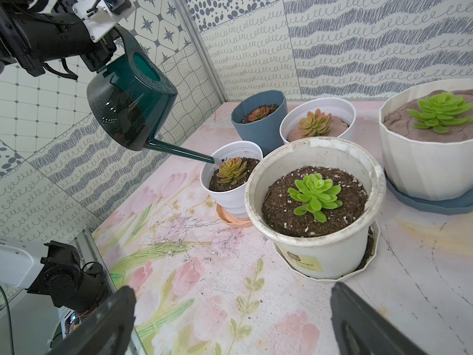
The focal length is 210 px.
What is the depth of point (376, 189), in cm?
22.0
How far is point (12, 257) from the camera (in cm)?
33.6
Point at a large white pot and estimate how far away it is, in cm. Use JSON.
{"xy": [329, 255], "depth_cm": 24.1}
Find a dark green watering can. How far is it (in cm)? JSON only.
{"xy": [131, 91], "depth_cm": 38.3}
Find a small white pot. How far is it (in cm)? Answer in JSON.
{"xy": [245, 149], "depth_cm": 43.9}
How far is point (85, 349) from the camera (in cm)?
6.6
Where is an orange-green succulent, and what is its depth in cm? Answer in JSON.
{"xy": [233, 168], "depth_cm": 39.8}
